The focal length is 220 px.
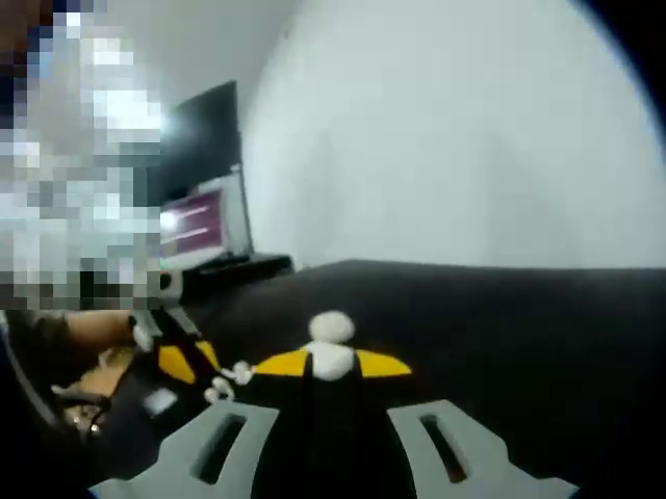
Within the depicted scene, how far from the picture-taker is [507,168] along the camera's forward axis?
0.327 m

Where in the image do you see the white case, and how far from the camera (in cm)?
(332,361), 17.5 cm

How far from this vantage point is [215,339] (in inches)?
10.92

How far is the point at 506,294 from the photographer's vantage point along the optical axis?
0.247m

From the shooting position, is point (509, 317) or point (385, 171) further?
point (385, 171)

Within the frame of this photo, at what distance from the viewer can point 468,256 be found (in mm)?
464

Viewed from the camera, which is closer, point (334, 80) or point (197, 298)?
point (197, 298)

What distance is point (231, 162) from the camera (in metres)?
0.596

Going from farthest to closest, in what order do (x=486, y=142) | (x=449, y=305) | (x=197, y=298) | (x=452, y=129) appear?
(x=197, y=298)
(x=452, y=129)
(x=486, y=142)
(x=449, y=305)

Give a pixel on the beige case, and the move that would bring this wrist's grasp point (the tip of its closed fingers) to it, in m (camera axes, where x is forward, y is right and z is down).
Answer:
[332, 326], offset (0.112, -0.012, 0.029)

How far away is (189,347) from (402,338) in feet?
0.796

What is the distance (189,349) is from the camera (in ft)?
0.646

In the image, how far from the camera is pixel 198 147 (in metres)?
0.593

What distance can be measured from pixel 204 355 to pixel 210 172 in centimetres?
61.4

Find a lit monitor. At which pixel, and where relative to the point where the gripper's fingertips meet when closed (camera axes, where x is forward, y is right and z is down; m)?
[203, 221], offset (0.546, -0.463, -0.160)

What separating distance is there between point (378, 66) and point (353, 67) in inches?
5.20

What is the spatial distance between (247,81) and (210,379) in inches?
82.61

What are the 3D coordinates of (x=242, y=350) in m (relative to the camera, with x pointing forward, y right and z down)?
(0.240, -0.112, 0.124)

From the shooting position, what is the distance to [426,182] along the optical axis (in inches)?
20.45

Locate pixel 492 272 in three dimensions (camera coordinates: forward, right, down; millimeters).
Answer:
(356, 319, 42)
